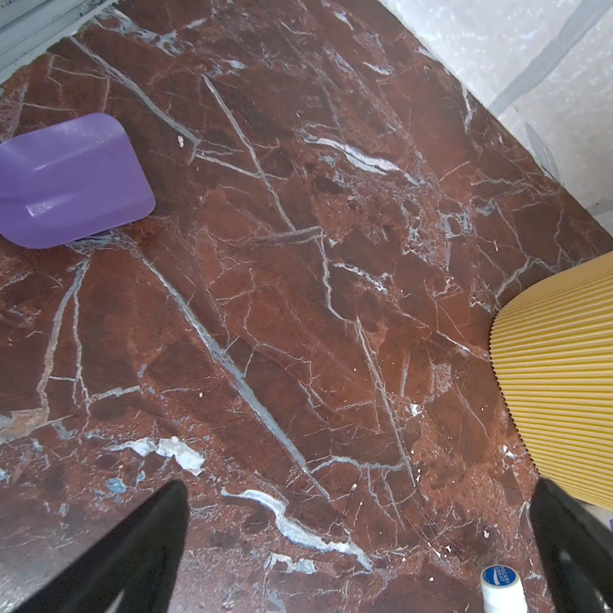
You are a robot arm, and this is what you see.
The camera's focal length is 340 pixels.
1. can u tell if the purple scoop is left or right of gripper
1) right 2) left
2)
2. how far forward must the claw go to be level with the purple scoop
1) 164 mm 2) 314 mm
1)
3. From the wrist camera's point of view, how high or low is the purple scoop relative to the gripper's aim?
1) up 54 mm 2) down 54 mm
1)
